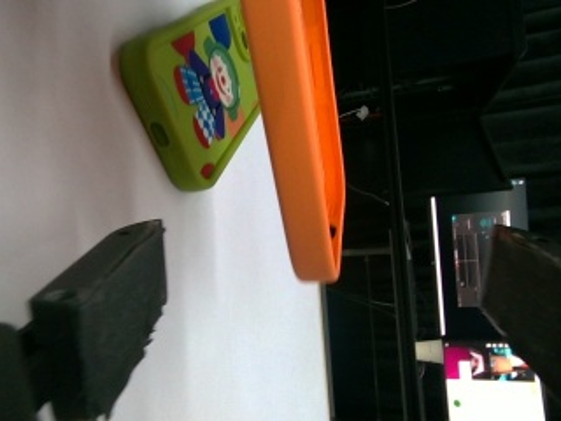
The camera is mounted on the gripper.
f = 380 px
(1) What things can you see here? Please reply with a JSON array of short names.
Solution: ["green case with a clown picture", "orange case", "white tabletop", "black gripper fingers", "lit screens", "cables"]
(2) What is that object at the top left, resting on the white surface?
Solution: It's a green case decorated with a colorful cartoon clown.
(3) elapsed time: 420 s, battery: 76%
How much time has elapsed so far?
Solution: The elapsed time is 420 s.
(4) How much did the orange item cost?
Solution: Can't tell from the photo.
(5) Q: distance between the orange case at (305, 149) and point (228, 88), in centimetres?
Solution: About 16.6 centimetres.
